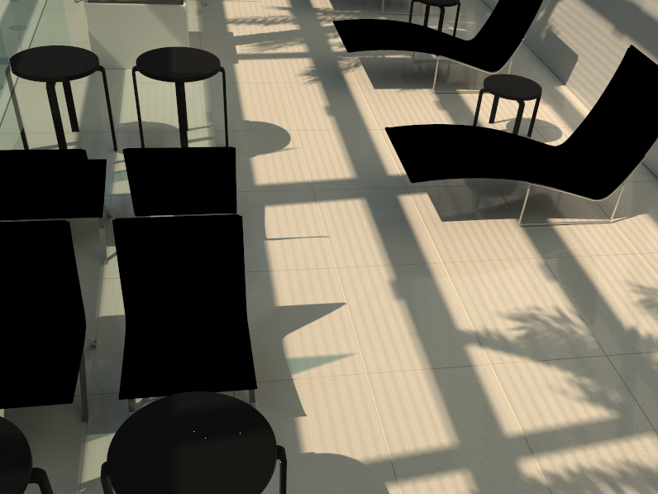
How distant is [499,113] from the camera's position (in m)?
7.84

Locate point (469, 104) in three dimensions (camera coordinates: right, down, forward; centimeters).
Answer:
(150, -149, 798)

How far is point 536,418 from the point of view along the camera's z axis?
4172 mm

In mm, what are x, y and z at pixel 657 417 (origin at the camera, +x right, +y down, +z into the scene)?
(2006, 1028, 4230)

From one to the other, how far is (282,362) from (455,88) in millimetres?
4864

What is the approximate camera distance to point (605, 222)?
20.0 feet

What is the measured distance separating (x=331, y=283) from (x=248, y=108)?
9.72ft

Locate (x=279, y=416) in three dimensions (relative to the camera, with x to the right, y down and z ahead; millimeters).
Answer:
(-286, 974, 4079)

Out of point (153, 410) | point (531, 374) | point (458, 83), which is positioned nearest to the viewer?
point (153, 410)

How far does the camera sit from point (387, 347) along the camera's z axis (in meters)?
4.63

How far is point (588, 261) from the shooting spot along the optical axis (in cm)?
562

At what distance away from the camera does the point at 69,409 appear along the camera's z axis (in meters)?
4.05

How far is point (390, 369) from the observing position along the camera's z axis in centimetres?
446

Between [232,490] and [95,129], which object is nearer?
[232,490]

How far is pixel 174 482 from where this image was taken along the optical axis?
108 inches

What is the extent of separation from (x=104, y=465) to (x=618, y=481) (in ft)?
8.93

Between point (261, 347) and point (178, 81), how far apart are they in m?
2.55

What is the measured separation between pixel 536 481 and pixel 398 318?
1523 mm

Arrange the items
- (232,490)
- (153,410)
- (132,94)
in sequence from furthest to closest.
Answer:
(132,94) → (153,410) → (232,490)

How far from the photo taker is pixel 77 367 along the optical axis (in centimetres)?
390

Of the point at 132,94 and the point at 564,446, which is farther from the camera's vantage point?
the point at 132,94

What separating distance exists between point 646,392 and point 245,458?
282 cm

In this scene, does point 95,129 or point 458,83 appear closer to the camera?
point 95,129
